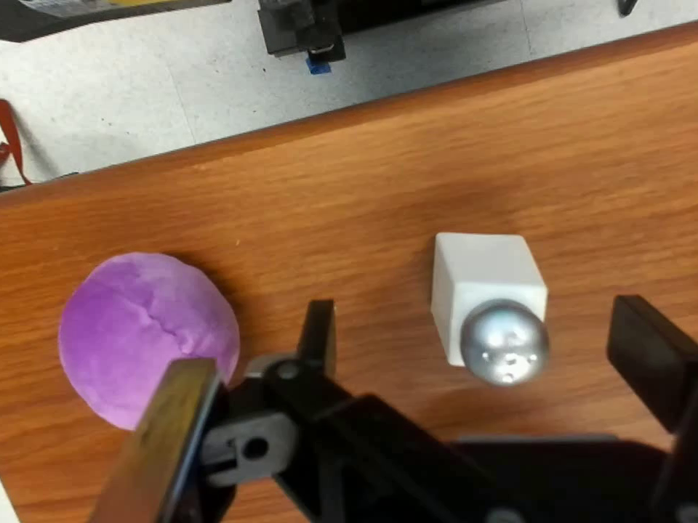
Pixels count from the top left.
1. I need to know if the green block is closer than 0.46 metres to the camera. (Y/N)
No green block in view.
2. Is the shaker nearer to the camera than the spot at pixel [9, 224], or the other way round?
shaker
